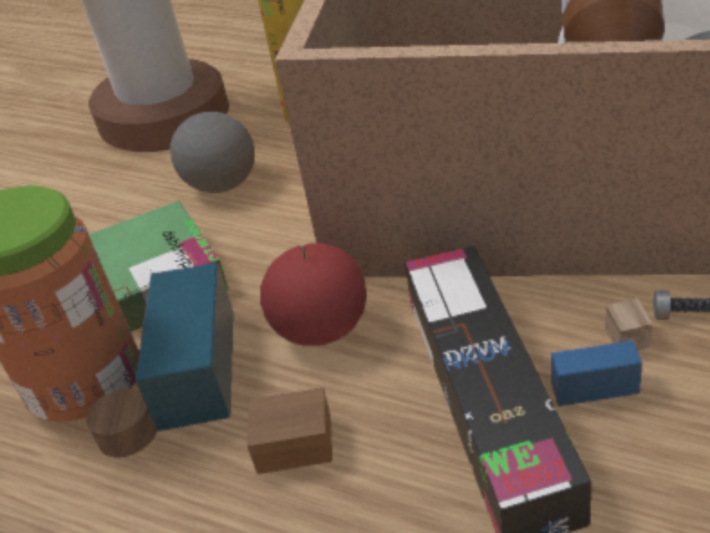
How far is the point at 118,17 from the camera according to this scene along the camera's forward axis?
0.74 meters

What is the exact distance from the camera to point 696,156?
0.52 m

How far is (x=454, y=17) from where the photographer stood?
0.75 meters

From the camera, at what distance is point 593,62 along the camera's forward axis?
1.598ft

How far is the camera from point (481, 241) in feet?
1.93

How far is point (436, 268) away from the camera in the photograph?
1.841ft

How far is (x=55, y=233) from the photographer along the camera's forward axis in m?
0.49

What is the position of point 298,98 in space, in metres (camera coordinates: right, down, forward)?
(-0.033, -0.102, 0.538)

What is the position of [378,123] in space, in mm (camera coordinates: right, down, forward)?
(15, -88, 540)

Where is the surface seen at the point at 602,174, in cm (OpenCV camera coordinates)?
(15.6, -5.8, 53.5)

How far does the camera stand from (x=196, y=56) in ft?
3.05

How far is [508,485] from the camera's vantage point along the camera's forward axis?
16.87 inches
